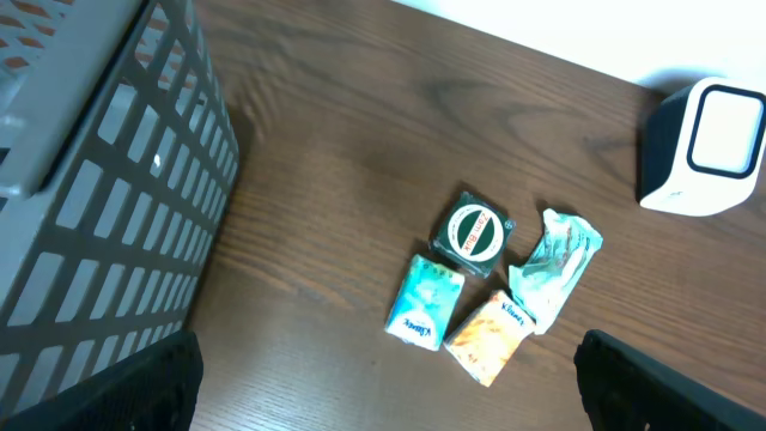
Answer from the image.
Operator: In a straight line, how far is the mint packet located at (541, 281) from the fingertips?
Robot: 30.6 centimeters
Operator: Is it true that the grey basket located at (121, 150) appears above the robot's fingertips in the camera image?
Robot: yes
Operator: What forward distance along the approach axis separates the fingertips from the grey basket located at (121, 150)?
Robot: 8.7 centimeters
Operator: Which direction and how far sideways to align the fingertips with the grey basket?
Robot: left 11.1 centimeters
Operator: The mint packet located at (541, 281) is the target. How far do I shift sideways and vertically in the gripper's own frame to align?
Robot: right 14.5 centimeters, then down 14.3 centimeters
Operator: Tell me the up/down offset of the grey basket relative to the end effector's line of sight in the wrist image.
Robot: up 2.6 centimeters
